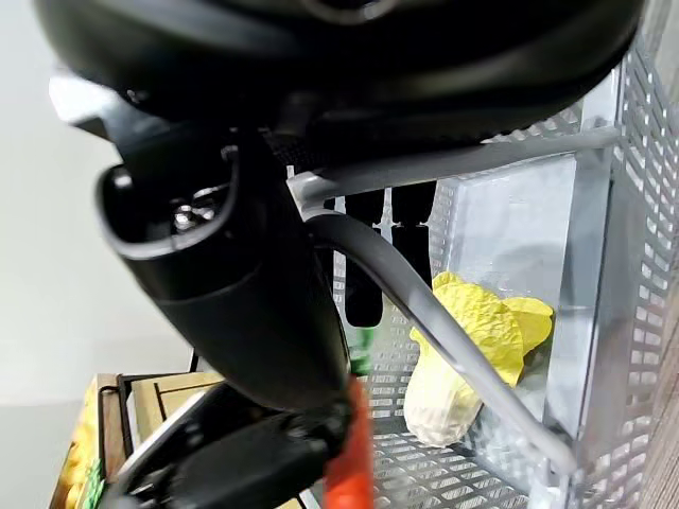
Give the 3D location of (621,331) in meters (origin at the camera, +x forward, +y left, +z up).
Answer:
(0.168, -0.150, -0.036)

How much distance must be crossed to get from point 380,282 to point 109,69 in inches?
2.99

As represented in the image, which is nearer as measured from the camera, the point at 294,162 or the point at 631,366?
the point at 294,162

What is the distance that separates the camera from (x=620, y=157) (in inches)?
6.19

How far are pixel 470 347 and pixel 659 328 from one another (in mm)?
227

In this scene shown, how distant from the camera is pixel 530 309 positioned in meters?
0.291

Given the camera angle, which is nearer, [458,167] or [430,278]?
[458,167]

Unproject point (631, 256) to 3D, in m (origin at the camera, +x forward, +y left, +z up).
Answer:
(0.173, -0.160, 0.004)

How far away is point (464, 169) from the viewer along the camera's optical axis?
0.099 metres

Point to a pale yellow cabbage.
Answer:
(489, 326)

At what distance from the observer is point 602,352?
152 millimetres

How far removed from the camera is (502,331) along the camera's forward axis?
276 mm

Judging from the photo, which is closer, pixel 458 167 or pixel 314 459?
pixel 458 167

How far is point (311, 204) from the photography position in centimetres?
9.8

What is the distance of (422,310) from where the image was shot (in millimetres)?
99

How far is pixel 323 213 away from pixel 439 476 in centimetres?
30.8

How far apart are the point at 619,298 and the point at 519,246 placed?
0.649ft

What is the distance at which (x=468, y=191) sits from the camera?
407mm
